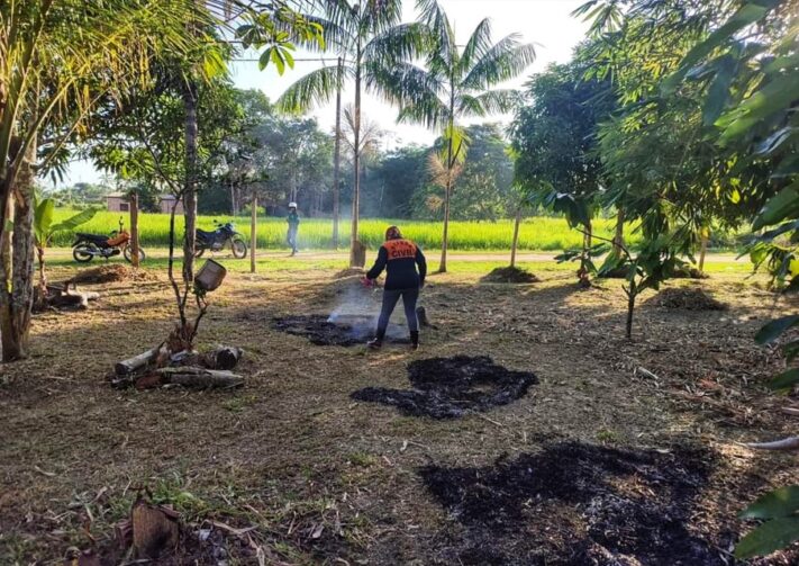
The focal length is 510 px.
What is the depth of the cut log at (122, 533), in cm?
216.0
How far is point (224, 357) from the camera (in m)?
4.656
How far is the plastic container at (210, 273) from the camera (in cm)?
475.4
